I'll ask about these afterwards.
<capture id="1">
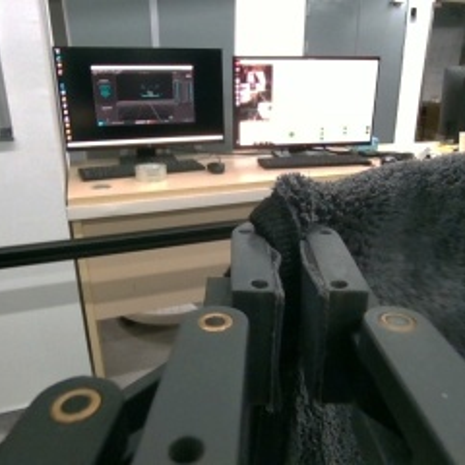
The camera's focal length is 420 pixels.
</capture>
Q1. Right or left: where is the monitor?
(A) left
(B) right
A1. B

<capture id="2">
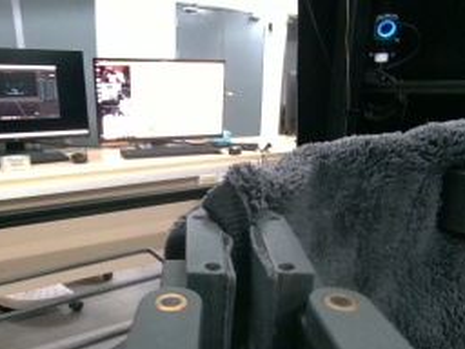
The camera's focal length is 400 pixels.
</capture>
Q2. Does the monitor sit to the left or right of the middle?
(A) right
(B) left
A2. B

